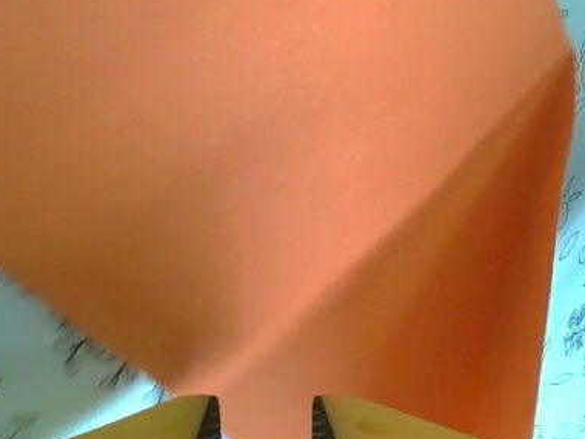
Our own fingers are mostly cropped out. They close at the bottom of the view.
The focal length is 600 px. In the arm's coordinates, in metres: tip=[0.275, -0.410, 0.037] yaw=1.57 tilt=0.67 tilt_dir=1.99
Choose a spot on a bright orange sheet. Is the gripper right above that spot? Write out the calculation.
Bright orange sheet: at (236, 85)
Going straight down, the gripper lands at: (202, 372)
Error right in the image ≈ 0.007 m
Error up in the image ≈ 0.051 m
Image right, in the arm's axes = (cos(yaw), sin(yaw)) = (cos(1.57), sin(1.57)) = (0.001, 1.000)
Image up, in the arm's axes = (-sin(yaw), cos(yaw)) = (-1.000, 0.001)
Move = error right × image right + error up × image up = 0.007 × (0.001, 1.000) + 0.051 × (-1.000, 0.001) = (-0.051, 0.007) m
Goal = tip + move = (0.275, -0.410) + (-0.051, 0.007) = (0.224, -0.403) m
Distance to move = √((-0.051)² + 0.007²) = 0.051 m
Lined up (within 0.02 m)? 0.051 ≥ 0.02, so no
